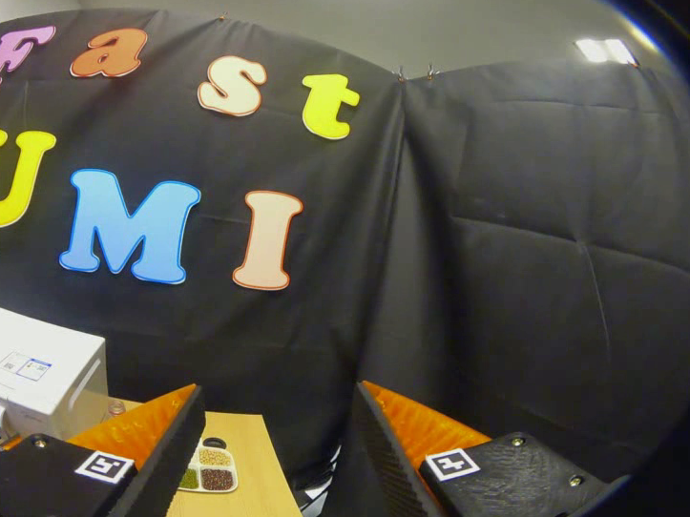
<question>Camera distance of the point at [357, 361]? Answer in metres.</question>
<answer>About 0.825 m</answer>
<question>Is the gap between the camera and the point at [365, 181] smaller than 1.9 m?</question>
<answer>Yes</answer>
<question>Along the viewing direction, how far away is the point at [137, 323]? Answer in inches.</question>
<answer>About 24.1 in</answer>
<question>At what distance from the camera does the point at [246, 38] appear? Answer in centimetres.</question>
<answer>About 66.5 cm</answer>
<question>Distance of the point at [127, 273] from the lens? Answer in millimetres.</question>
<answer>About 591 mm</answer>
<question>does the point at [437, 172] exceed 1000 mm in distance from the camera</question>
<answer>No</answer>
